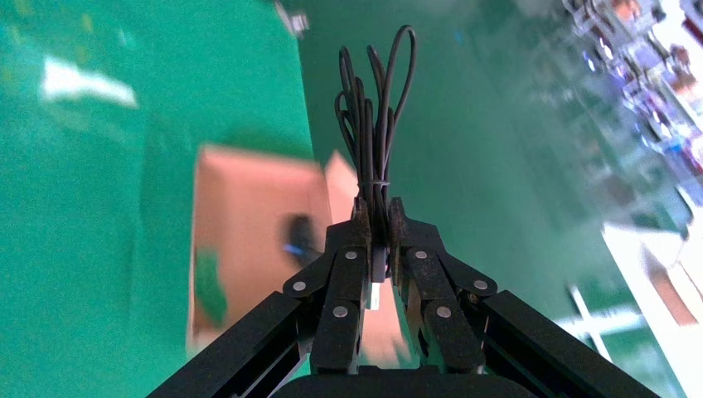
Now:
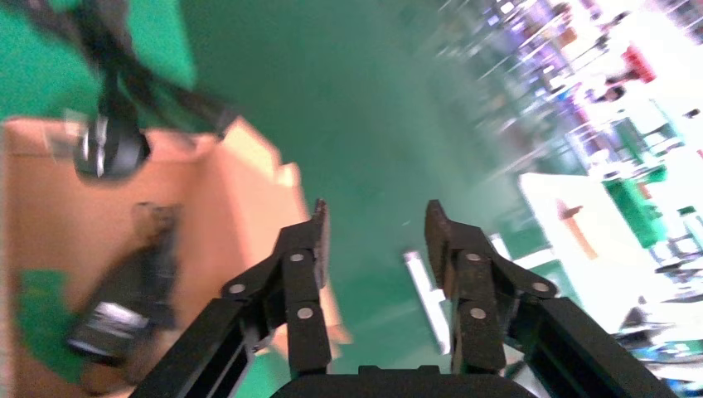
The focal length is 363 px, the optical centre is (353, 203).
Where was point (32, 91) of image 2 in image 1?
[214, 126]
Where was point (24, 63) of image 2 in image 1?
[211, 107]
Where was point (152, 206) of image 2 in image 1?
[280, 216]
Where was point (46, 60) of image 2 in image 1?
[222, 104]
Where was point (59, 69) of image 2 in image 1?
[229, 111]
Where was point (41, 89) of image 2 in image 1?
[219, 125]
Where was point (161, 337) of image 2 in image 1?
hidden
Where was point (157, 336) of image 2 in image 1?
hidden
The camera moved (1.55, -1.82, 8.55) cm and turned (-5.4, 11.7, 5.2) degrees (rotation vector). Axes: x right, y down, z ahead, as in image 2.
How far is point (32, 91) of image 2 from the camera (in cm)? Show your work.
In image 1: (214, 126)
Lens distortion: small
With the camera's turn undone = (214, 126) rotated by (5.4, -11.7, -5.2) degrees = (106, 97)
Disparity in x = 106 - 32 = 74 px
Pixels from centre = 106 - 353 = -247 px
Depth = (focal length * move right - pixels from centre * move ahead) / disparity = (363 * 1.55 - (-247) * 8.55) / 74 = (562.65 - (-2111.85)) / 74 = 2674.5 / 74 = 36.1 cm
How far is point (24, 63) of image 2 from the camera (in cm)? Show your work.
In image 1: (211, 107)
Lens distortion: small
With the camera's turn undone = (211, 107) rotated by (5.4, -11.7, -5.2) degrees = (99, 75)
Disparity in x = 99 - 24 = 75 px
Pixels from centre = 99 - 353 = -254 px
Depth = (focal length * move right - pixels from centre * move ahead) / disparity = (363 * 1.55 - (-254) * 8.55) / 75 = (562.65 - (-2171.7)) / 75 = 2734.35 / 75 = 36.5 cm
